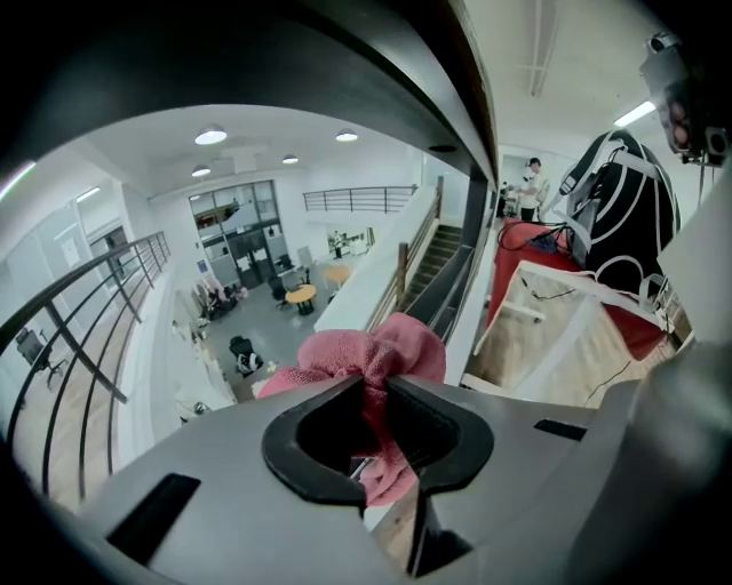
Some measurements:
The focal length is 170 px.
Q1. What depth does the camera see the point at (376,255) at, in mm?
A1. 2846 mm

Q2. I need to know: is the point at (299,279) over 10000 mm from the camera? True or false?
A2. false

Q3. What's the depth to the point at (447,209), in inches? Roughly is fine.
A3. 218 in

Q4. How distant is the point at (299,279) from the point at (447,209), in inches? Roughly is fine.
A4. 274 in

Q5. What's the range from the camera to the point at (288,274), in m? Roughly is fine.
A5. 8.27 m

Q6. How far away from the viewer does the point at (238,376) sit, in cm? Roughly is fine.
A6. 357 cm

